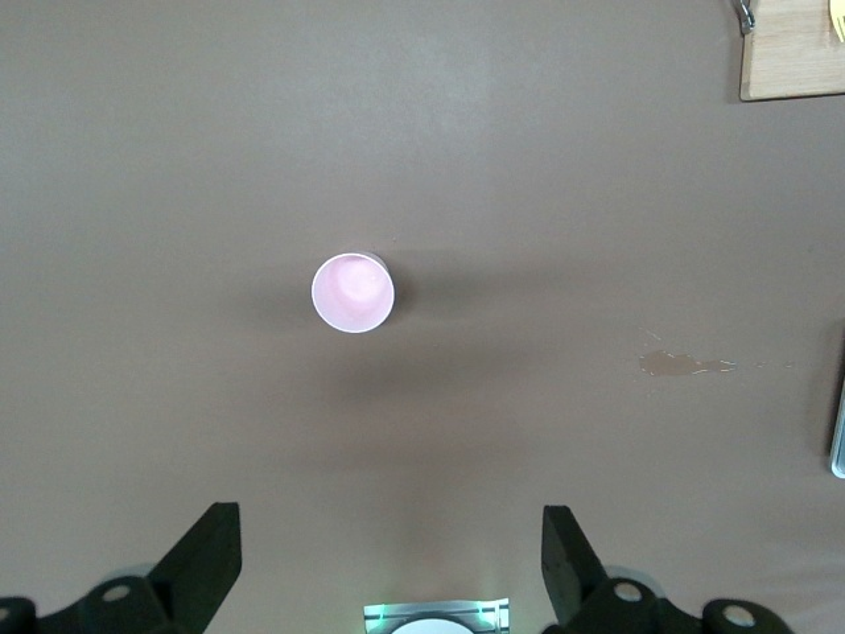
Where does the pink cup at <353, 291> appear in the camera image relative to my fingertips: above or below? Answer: above
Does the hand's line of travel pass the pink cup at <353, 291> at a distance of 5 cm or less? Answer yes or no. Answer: no
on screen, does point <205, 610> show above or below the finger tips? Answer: below
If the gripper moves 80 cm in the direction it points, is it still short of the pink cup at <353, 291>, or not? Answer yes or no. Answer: no
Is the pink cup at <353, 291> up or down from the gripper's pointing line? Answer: up
